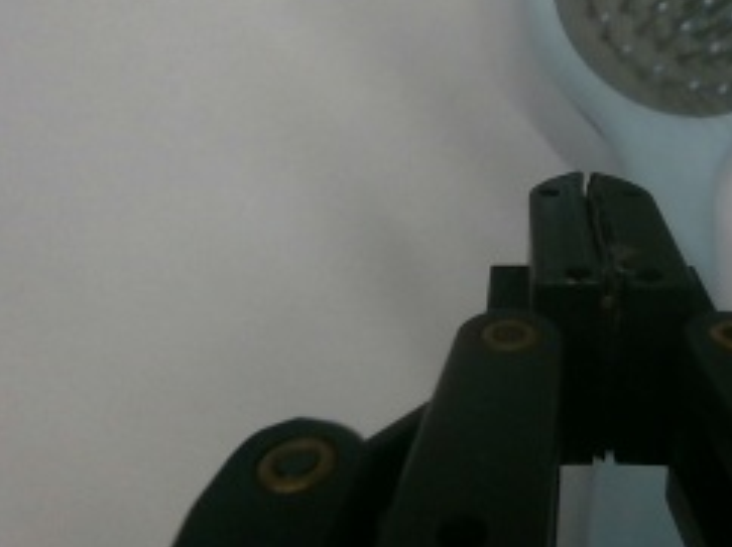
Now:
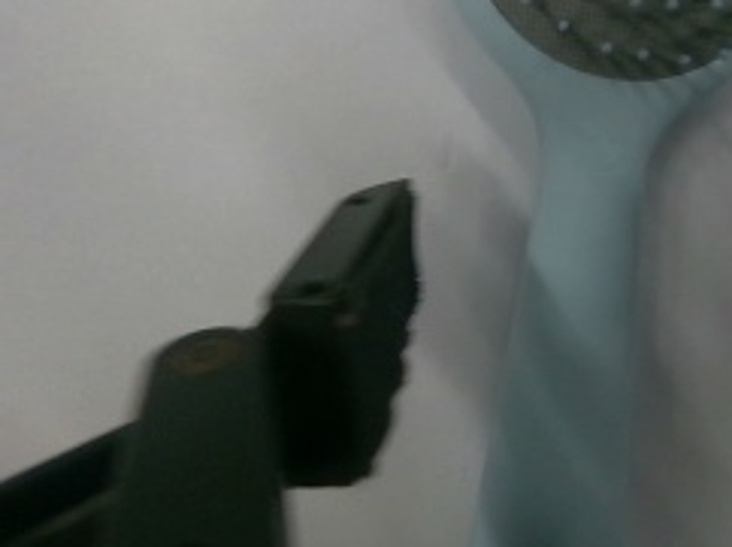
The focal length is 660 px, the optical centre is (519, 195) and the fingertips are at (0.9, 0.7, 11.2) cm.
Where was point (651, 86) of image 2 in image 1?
[714, 120]
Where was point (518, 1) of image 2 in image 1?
[602, 55]
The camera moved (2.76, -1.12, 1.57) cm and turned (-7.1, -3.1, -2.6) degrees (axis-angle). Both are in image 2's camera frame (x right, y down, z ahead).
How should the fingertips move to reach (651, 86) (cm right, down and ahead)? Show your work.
Match in image 1: (714, 120)
Lens distortion: small
Corrected for the turn = (714, 120) rotated by (7.1, 3.1, 2.6) degrees = (763, 44)
Parallax in x = 763 - 651 = 112 px
Pixels from centre = 763 - 519 = 244 px
Depth = (focal length * move right - pixels from centre * move ahead) / parallax = (660 * 2.76 - 244 * 1.57) / 112 = (1821.6 - 383.08) / 112 = 1438.52 / 112 = 12.8 cm
Right of the camera = (x - centre x) * depth / focal length = (651 - 519) * 12.8 / 660 = 2.6 cm
Down from the camera = (y - centre y) * depth / focal length = (86 - 195) * 12.8 / 660 = -2.1 cm
Offset = (right, down, depth) - fingertips = (2.6, -2.1, 12.8) - (0.9, 0.7, 11.2) = (1.7, -2.8, 1.6) cm
Between the fingers? no
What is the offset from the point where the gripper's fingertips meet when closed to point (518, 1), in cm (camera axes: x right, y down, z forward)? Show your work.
Match in image 1: (602, 55)
Lens distortion: small
Corrected for the turn = (602, 55) rotated by (7.1, 3.1, 2.6) degrees = (651, -30)
Parallax in x = 651 - 518 = 133 px
Pixels from centre = 651 - 519 = 132 px
Depth = (focal length * move right - pixels from centre * move ahead) / parallax = (660 * 2.76 - 132 * 1.57) / 133 = (1821.6 - 207.24) / 133 = 1614.36 / 133 = 12.1 cm
Right of the camera = (x - centre x) * depth / focal length = (518 - 519) * 12.1 / 660 = 0.0 cm
Down from the camera = (y - centre y) * depth / focal length = (1 - 195) * 12.1 / 660 = -3.6 cm
Offset = (right, down, depth) - fingertips = (0.0, -3.6, 12.1) - (0.9, 0.7, 11.2) = (-0.9, -4.3, 0.9) cm
Between the fingers? no
